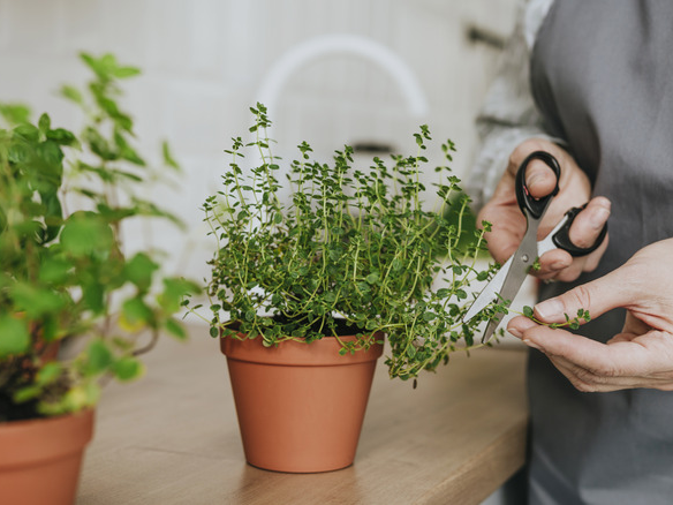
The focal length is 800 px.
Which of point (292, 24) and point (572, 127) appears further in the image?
point (292, 24)

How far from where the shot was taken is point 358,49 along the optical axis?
1559 millimetres

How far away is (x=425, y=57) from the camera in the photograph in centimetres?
262

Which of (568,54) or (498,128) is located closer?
(568,54)

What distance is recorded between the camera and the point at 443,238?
0.62 m

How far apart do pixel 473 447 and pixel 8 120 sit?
0.49 m

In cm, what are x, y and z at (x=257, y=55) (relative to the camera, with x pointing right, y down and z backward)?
(-17, -42, -172)

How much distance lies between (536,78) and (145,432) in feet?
1.93

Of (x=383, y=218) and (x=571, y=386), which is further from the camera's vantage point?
(x=571, y=386)

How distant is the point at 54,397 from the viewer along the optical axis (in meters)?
0.39

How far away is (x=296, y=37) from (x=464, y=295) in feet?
4.59

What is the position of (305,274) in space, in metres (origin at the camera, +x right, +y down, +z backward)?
(-0.02, 0.02, -0.58)

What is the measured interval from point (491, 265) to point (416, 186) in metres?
0.09

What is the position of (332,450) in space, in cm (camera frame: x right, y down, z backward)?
(0, 16, -64)

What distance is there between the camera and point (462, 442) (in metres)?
0.77

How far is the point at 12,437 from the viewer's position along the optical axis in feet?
1.19

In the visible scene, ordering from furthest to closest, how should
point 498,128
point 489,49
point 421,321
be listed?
point 489,49
point 498,128
point 421,321

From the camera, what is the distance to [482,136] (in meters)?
1.11

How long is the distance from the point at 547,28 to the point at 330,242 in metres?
0.47

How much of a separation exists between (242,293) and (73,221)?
0.19 metres

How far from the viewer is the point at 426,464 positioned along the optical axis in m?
0.69

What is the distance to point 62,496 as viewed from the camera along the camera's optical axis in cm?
41

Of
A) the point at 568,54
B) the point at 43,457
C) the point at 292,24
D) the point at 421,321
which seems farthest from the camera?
the point at 292,24
